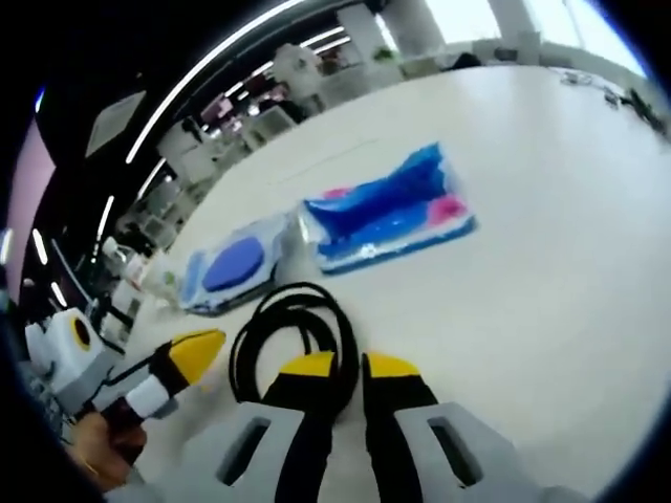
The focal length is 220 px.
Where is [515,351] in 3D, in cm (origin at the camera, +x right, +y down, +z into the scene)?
(9.1, 5.2, 8.5)

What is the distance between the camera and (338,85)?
1619 millimetres

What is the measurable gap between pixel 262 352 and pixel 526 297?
0.194m

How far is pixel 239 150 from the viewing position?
2693 millimetres

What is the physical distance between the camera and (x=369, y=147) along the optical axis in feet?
1.059

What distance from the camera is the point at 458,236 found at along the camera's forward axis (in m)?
0.150

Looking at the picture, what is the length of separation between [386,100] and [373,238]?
0.566m

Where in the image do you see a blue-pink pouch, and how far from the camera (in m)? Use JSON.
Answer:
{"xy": [388, 210], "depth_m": 0.183}

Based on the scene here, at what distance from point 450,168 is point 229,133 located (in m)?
3.642

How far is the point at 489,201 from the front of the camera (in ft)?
0.509

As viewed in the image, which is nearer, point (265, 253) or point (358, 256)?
point (358, 256)

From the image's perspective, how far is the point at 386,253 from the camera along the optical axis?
0.165m

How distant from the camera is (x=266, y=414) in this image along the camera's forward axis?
2.06 inches

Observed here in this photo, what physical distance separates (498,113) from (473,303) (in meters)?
0.338

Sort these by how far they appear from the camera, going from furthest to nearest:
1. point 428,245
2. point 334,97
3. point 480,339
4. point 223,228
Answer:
1. point 334,97
2. point 223,228
3. point 428,245
4. point 480,339

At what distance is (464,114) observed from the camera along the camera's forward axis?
278 mm

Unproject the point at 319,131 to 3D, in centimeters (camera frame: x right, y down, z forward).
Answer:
(-7.4, -34.8, 55.3)

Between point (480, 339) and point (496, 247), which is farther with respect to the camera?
point (496, 247)

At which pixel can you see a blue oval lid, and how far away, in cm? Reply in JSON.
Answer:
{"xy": [233, 264], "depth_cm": 24.6}
